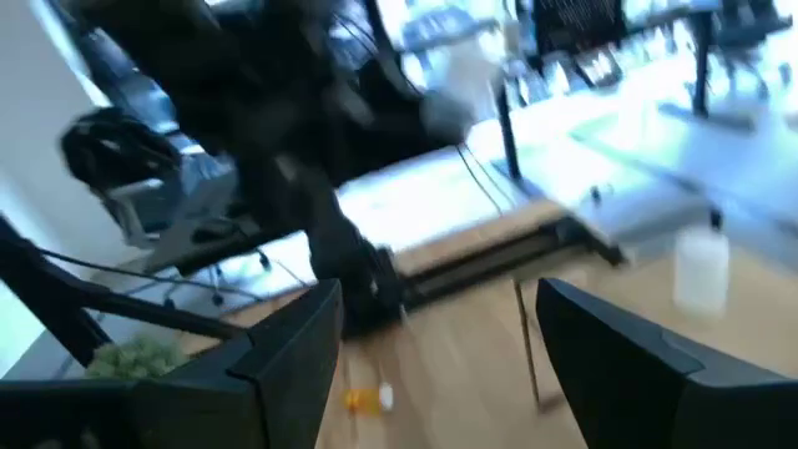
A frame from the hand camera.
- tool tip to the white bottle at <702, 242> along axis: 177 millimeters
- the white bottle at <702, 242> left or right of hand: right
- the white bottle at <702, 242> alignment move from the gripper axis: right: 207 millimeters; down: 61 millimeters
